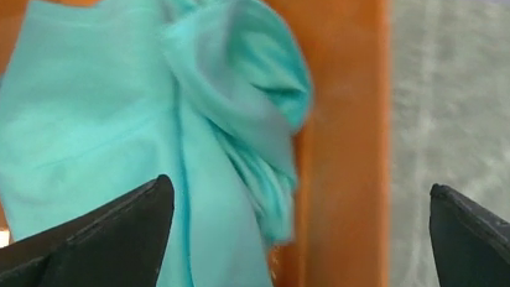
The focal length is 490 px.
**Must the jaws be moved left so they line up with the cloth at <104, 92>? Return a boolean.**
True

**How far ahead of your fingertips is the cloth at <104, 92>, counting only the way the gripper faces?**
The cloth at <104, 92>: 5.8 in.

